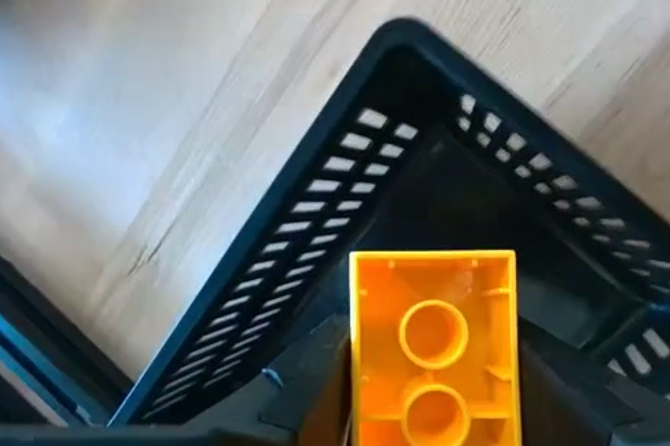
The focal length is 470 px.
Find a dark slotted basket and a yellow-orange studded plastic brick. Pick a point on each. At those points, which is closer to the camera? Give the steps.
Dark slotted basket: at (429, 169), depth ≈ 15.0 cm
Yellow-orange studded plastic brick: at (432, 297), depth ≈ 9.4 cm
Compare the depths: 9.4 < 15.0
Closer: yellow-orange studded plastic brick
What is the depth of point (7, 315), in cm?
19.1
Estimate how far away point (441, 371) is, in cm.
9.1
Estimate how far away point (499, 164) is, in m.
0.140
